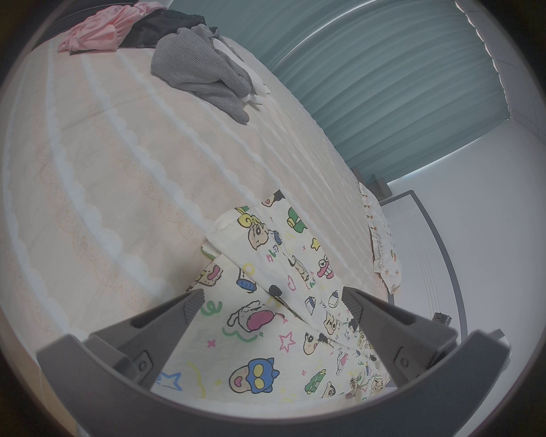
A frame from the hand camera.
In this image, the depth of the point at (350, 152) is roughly 1317 millimeters.
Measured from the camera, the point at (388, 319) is 47 millimeters away.
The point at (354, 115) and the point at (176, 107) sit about 1471 millimeters from each other.
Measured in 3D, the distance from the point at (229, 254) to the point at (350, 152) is 1624 millimeters.
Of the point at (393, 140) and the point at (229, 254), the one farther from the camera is the point at (393, 140).
